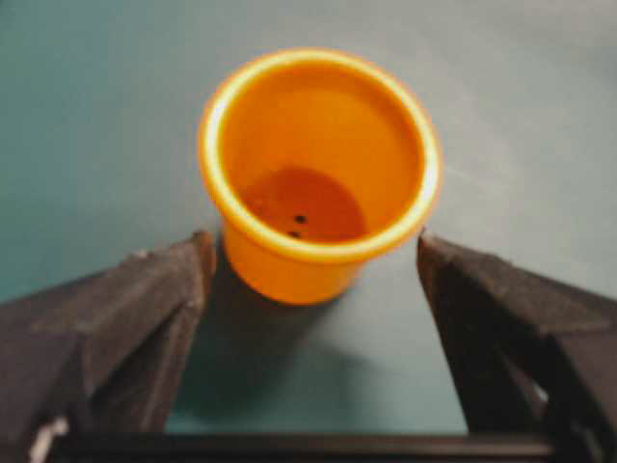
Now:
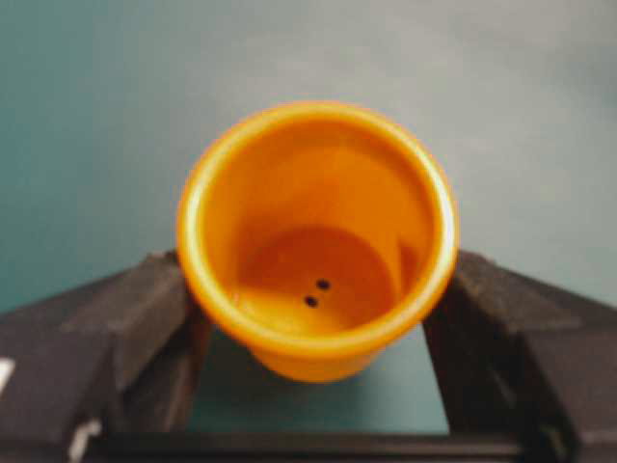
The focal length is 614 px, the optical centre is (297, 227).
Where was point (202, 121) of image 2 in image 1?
hidden
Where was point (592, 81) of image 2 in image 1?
out of view
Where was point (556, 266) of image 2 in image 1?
[607, 233]
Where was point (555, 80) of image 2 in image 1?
[602, 74]
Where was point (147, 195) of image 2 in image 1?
hidden
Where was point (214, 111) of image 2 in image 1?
hidden
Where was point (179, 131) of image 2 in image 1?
hidden
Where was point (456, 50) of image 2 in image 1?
[513, 43]
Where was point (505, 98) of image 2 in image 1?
[558, 86]
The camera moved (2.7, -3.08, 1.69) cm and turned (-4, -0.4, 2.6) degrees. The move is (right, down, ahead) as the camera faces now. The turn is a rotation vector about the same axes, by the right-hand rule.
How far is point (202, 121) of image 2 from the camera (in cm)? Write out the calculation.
In image 1: hidden, so can't triangulate
Depth by eye ~ 20.5 cm
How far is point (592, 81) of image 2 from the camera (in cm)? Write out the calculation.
In image 1: out of view, so can't triangulate
Depth by eye ~ 22.3 cm
